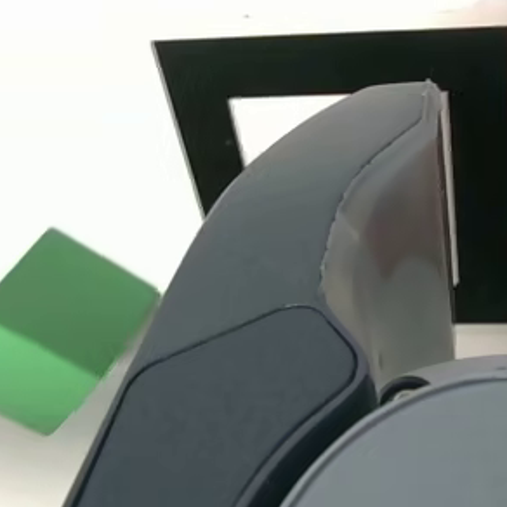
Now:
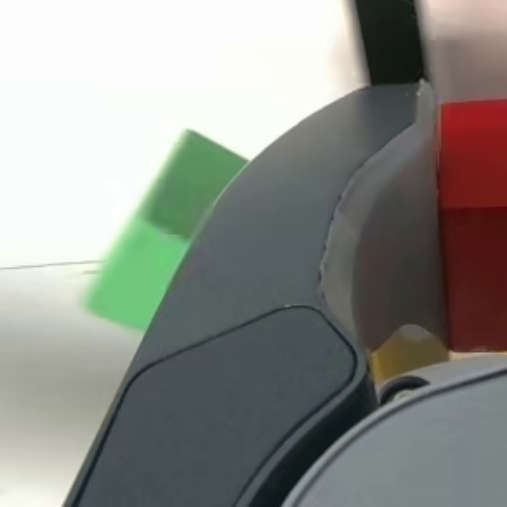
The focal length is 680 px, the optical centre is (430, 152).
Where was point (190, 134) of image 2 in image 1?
[52, 233]
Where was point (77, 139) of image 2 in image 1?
out of view
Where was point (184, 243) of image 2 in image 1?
[13, 335]
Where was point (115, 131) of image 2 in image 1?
out of view
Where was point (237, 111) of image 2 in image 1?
[91, 216]
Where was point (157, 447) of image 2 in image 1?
on the gripper
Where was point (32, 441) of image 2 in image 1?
out of view
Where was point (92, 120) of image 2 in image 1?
out of view
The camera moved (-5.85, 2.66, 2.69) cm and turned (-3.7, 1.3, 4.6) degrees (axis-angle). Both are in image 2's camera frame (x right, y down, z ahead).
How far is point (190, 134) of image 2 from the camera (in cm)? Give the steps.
In image 1: (52, 233)
Lens distortion: small
With the camera's turn undone = (52, 233) rotated by (3.7, -1.3, -4.6) degrees = (40, 220)
Parallax in x = 40 − 190 = -150 px
Pixels from centre = 40 − 430 = -390 px
Depth = (focal length × move right − pixels from centre × move ahead) ÷ parallax = (680 × (-5.85) − (-390) × 2.69) ÷ (-150) = (-3978 − (-1049.1)) ÷ (-150) = -2928.9 ÷ (-150) = 19.5 cm
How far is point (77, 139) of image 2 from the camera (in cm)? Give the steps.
In image 1: out of view, so can't triangulate
Estimated depth ≈ 19.4 cm
